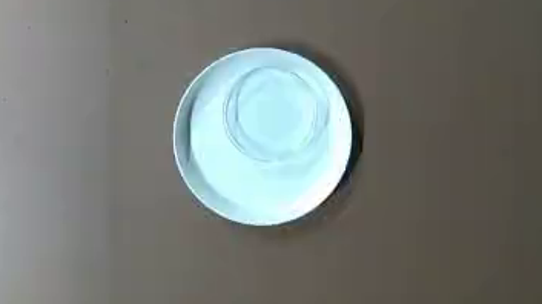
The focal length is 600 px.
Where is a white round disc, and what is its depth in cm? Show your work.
Pixel: (263, 118)
Edge pixels: (174, 136), (352, 136)
Size in the image = 352 - 174 = 178 px
Physical size ≈ 18.5 cm
Depth = focal length * physical size / size in the image = 600 * 18.5 / 178 = 62.4 cm
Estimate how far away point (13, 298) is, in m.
0.663
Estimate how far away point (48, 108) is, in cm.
63.6
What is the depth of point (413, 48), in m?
0.617
